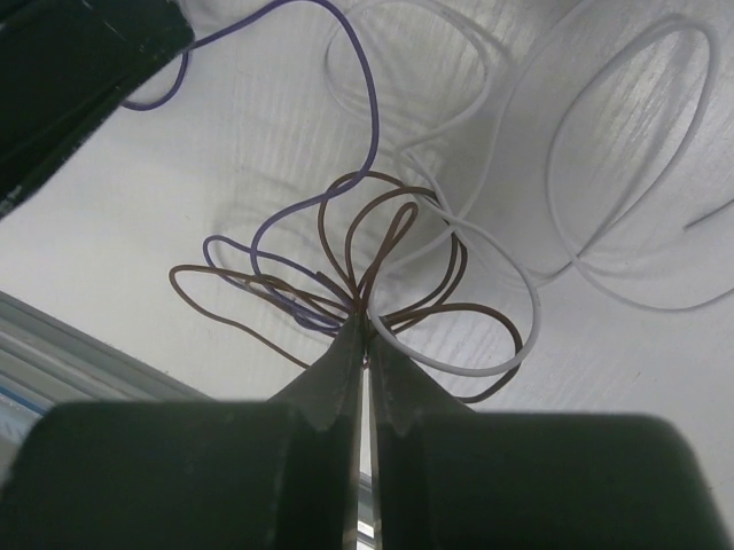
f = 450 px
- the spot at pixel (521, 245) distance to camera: 14.7 cm
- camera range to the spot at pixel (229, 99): 15.8 cm
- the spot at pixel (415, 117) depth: 14.1 cm
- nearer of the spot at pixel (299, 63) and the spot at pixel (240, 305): the spot at pixel (299, 63)
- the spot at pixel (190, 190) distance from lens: 18.1 cm
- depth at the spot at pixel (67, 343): 26.2 cm
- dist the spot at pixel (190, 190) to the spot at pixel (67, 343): 15.4 cm
